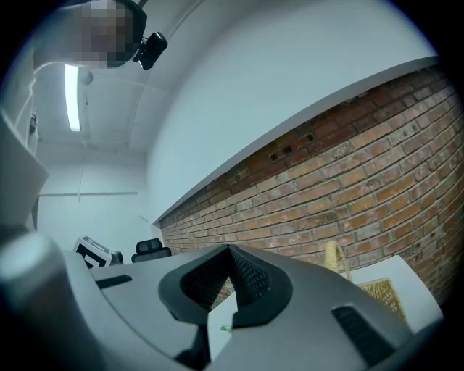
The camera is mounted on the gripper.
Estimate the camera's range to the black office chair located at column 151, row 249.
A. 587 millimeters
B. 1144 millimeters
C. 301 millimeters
B
